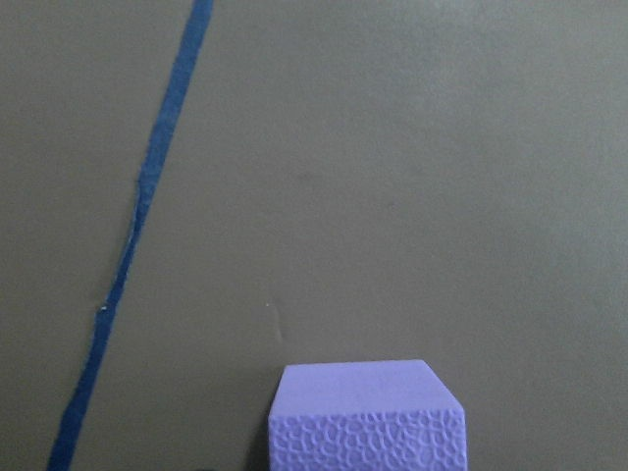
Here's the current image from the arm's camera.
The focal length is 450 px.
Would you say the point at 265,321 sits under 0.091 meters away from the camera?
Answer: no
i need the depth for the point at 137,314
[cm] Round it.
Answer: 20 centimeters
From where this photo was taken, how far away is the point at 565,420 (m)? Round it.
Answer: 0.20 meters
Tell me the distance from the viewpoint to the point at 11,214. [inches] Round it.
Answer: 8 inches
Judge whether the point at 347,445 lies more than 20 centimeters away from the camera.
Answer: no
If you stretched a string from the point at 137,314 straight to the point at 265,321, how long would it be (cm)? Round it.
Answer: 6 centimeters
